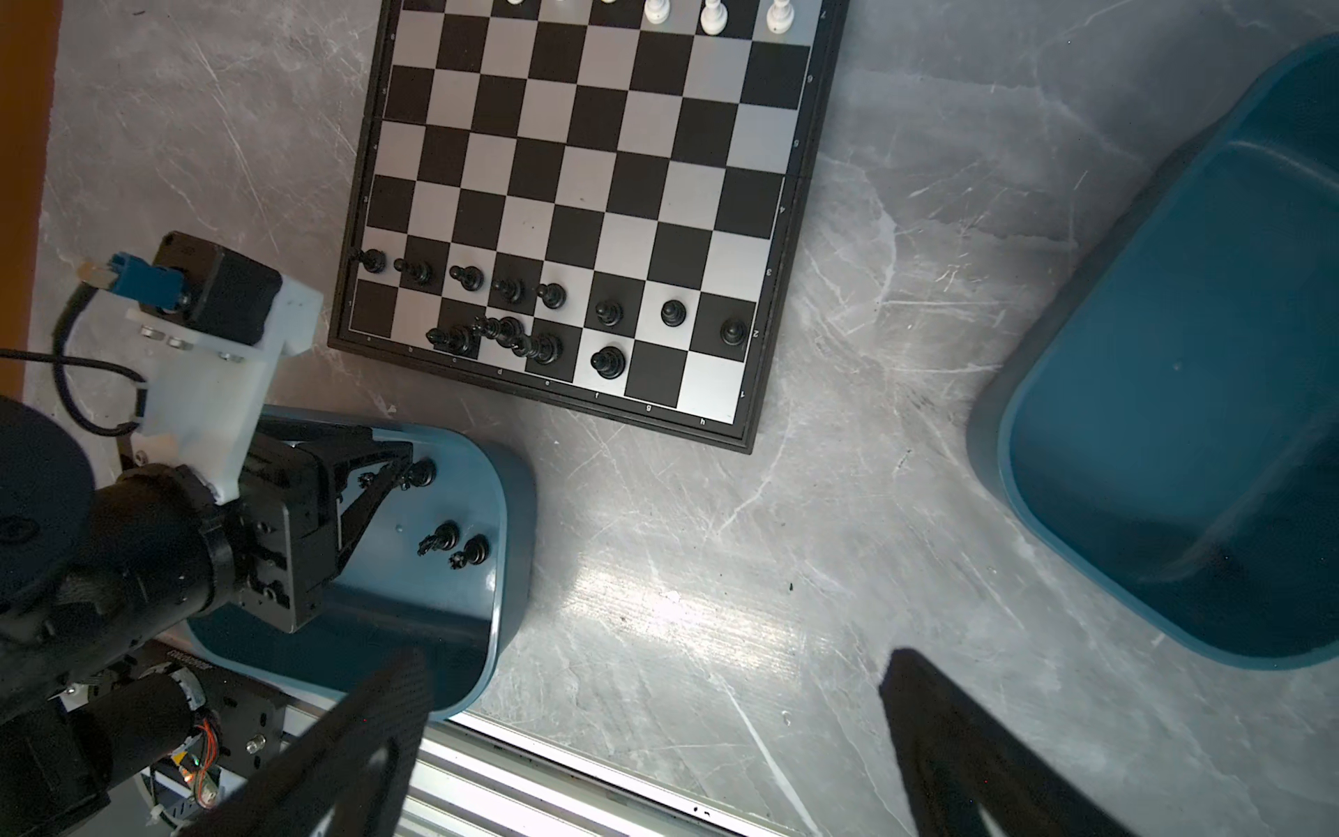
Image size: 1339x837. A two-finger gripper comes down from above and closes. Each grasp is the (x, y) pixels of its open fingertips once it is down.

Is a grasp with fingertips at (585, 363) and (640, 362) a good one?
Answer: Yes

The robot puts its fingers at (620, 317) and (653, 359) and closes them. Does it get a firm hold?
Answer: No

